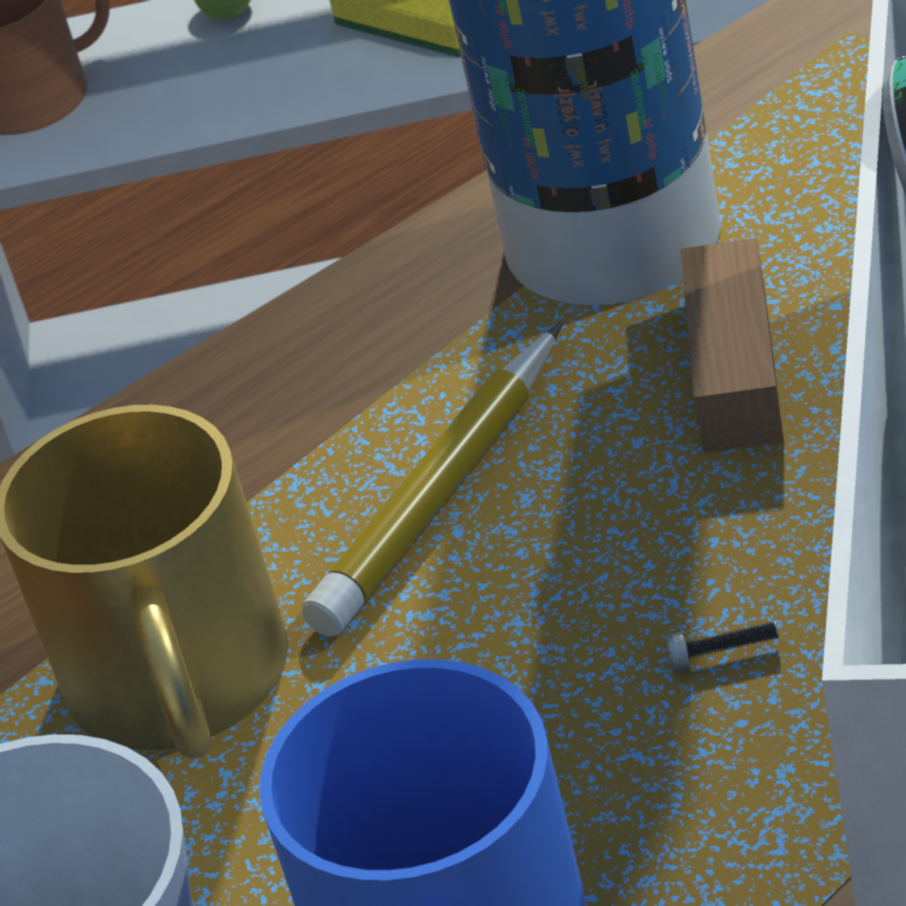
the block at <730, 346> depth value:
95.0 cm
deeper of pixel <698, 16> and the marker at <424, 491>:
pixel <698, 16>
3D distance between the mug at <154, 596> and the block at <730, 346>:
21.4 cm
